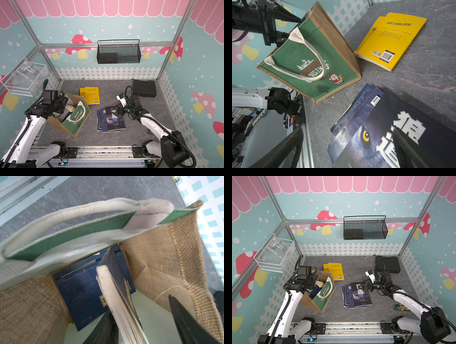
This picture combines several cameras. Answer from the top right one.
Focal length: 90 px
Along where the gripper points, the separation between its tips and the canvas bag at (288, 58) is 8.2 inches.
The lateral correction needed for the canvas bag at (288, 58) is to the left.
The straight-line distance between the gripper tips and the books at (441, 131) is 6.8 inches.
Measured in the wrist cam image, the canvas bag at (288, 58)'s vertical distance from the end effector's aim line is 0.9 inches up.
